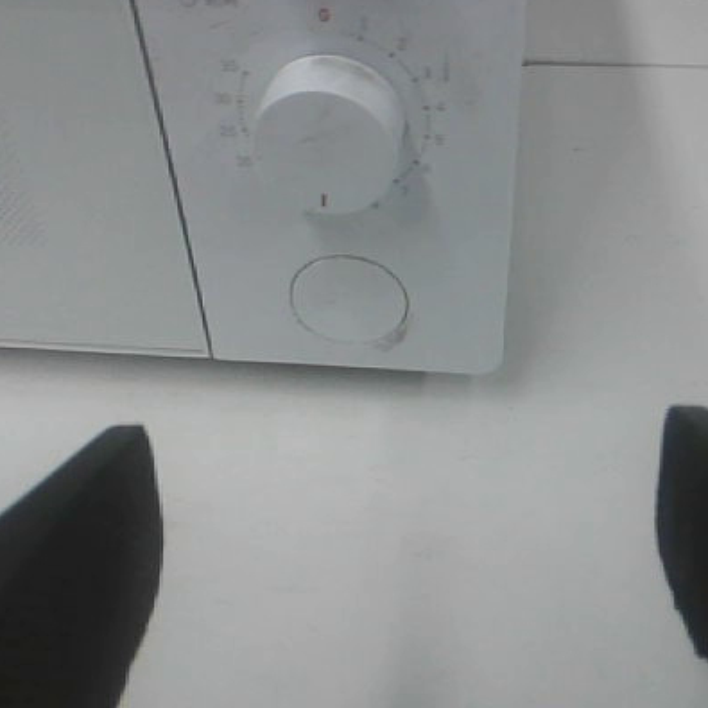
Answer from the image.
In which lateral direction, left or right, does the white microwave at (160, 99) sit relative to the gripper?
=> Should be left.
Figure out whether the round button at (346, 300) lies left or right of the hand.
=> Should be left.
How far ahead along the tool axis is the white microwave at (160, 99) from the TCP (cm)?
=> Something like 13.1 centimetres.
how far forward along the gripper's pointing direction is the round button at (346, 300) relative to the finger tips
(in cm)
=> Around 14.1 centimetres to go.
